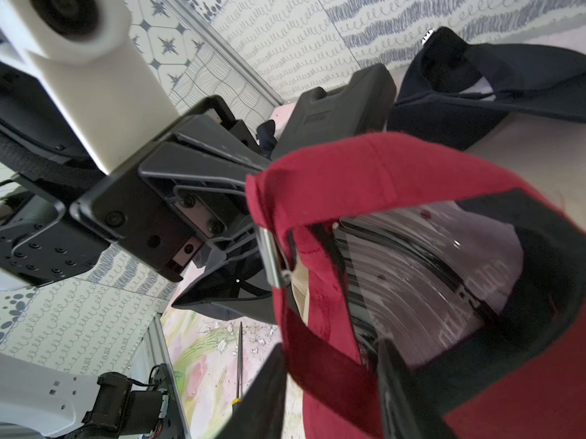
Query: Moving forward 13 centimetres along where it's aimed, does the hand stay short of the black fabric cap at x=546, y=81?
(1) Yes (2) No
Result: (1) Yes
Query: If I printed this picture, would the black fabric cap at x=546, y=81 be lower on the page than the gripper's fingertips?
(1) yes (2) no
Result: (2) no
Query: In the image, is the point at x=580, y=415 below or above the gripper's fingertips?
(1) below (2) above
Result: (1) below
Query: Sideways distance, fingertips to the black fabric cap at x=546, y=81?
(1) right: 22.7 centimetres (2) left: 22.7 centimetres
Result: (1) right: 22.7 centimetres
